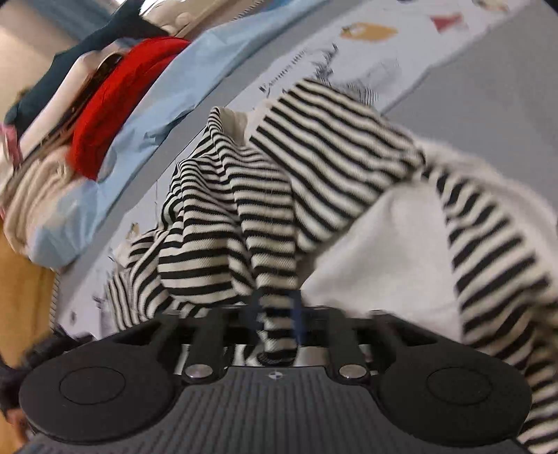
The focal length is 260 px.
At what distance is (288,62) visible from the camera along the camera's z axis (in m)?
0.35

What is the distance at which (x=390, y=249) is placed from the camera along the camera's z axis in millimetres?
155

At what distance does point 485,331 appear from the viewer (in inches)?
3.94

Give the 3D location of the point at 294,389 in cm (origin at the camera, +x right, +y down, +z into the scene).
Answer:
(0.5, 3.5, 5.2)

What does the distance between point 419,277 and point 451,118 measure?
130 mm

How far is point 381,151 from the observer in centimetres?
18.2

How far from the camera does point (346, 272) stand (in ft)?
0.54

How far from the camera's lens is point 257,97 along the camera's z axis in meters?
0.35

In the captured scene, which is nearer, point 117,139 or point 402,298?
point 402,298

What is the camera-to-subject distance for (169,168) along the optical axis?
1.462ft

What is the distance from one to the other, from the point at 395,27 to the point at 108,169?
82.8cm

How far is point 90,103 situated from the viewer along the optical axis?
0.57 m

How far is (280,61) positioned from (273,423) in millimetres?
449

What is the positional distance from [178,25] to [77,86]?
53.0 cm

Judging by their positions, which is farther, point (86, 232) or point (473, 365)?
point (86, 232)

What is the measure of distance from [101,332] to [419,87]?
0.57 meters

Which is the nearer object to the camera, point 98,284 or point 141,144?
point 98,284

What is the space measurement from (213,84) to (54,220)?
0.73 meters

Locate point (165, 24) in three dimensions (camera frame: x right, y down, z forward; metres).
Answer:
(-0.484, -0.933, 0.832)

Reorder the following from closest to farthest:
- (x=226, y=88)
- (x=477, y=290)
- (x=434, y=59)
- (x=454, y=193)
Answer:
(x=477, y=290)
(x=454, y=193)
(x=434, y=59)
(x=226, y=88)

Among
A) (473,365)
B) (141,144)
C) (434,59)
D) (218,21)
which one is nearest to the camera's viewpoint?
(473,365)

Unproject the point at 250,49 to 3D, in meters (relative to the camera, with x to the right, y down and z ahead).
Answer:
(-0.051, -0.404, 0.479)

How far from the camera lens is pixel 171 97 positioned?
0.59 meters
